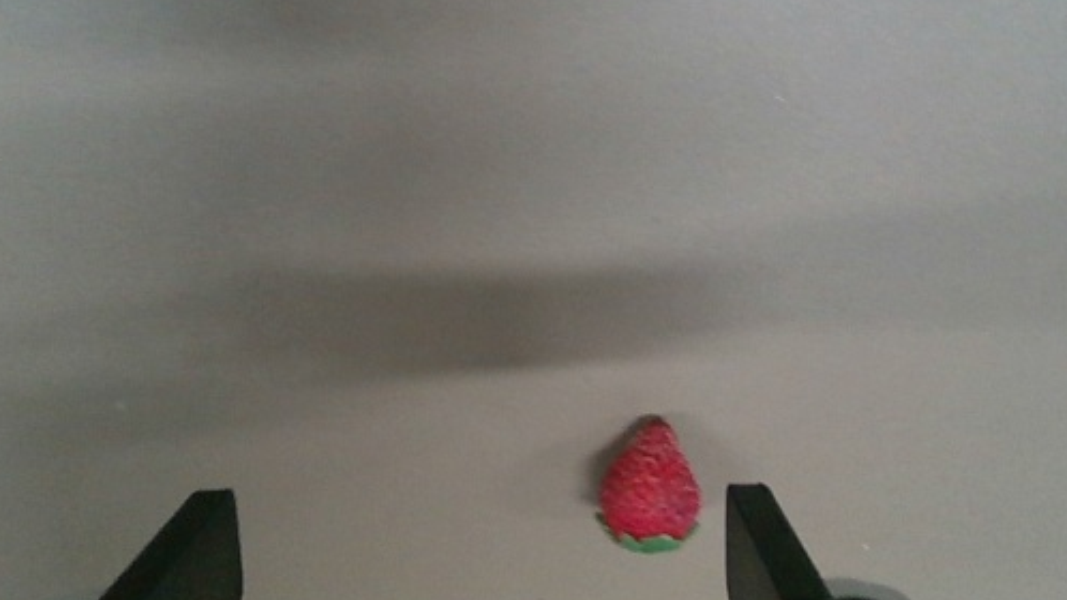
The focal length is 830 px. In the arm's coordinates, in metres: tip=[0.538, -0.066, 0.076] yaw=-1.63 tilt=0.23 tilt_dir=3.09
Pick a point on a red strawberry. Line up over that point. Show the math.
Red strawberry: at (650, 493)
Spot straight below the gripper: (497, 309)
Error right in the image ≈ 0.044 m
Error up in the image ≈ -0.050 m
Image right, in the arm's axes = (cos(yaw), sin(yaw)) = (cos(-1.63), sin(-1.63)) = (-0.059, -0.998)
Image up, in the arm's axes = (-sin(yaw), cos(yaw)) = (0.998, -0.059)
Move = error right * image right + error up * image up = 0.044 * (-0.059, -0.998) + (-0.050) * (0.998, -0.059) = (-0.052, -0.041) m
Target = tip + move = (0.538, -0.066) + (-0.052, -0.041) = (0.486, -0.107) m
Length of the move = sqrt((-0.052)^2 + (-0.041)^2) = 0.066 m
Lined up already (within 0.02 m)? 0.066 >= 0.02, so no
